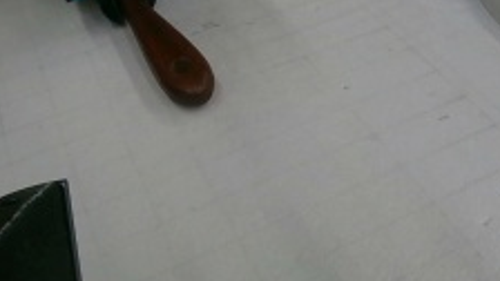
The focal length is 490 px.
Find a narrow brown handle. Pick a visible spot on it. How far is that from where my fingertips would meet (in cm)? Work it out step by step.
Where the fingertips would meet: at (292, 206), depth: about 11.2 cm
Narrow brown handle: at (179, 68), depth: about 21.8 cm
Forward = object depth - fingertip depth = 21.8 - 11.2 = 10.6 cm
Right of the fingertips: about -4.2 cm
Down from the fingertips: about -5.6 cm
Total distance = sqrt(forward^2 + right^2 + down^2) = sqrt(10.6^2 + (-4.2)^2 + (-5.6)^2) = 12.7 cm
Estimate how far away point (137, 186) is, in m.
0.192
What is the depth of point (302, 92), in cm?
22.0
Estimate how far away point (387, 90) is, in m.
0.218
